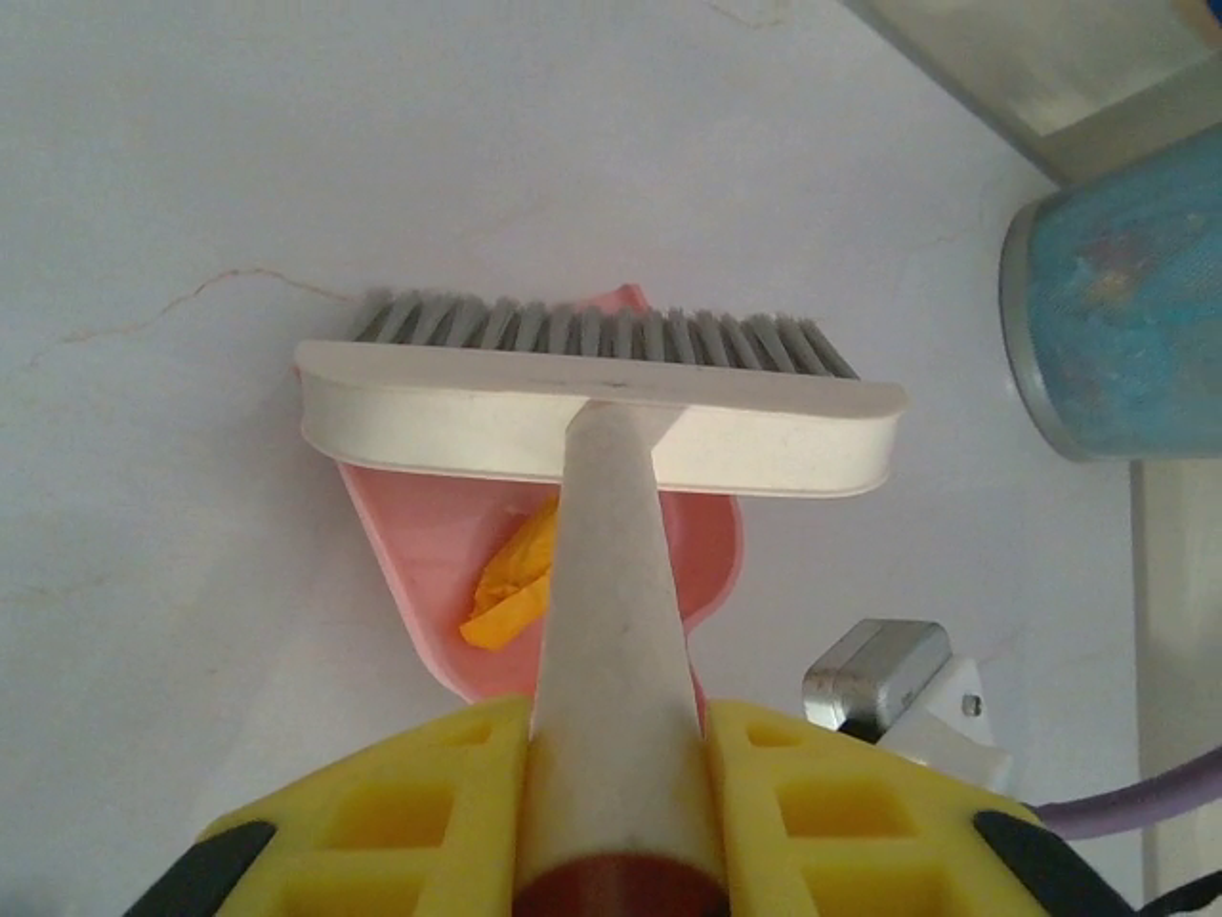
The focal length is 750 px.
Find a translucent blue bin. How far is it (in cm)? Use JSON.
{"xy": [1110, 262], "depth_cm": 47.8}
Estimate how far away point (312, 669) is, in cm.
24.8
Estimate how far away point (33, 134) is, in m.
0.219
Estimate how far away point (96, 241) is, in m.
0.225
